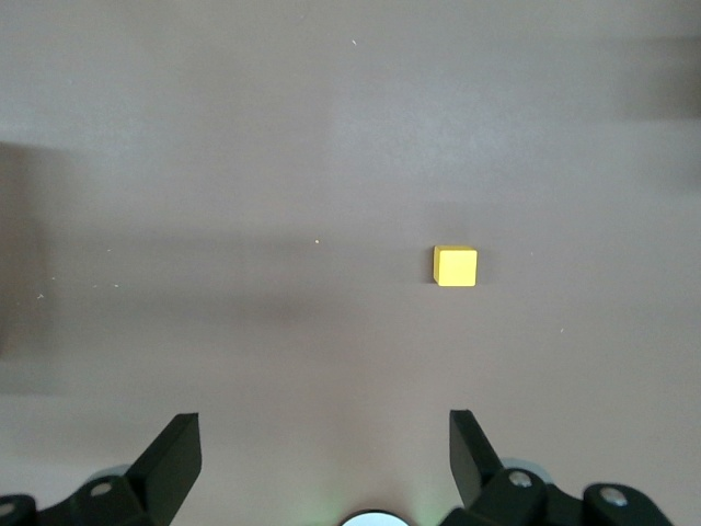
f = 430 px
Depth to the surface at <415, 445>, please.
~67.9 centimeters
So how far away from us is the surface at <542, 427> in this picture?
~66.5 centimeters
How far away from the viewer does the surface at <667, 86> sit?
~55.5 centimeters
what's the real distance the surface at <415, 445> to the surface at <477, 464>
~61.4 centimeters
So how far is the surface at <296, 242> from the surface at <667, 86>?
~54.2 centimeters
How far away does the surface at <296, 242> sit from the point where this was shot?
~61.7 centimeters
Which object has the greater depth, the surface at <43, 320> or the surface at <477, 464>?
the surface at <43, 320>
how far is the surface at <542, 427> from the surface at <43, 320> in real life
~80.3 centimeters
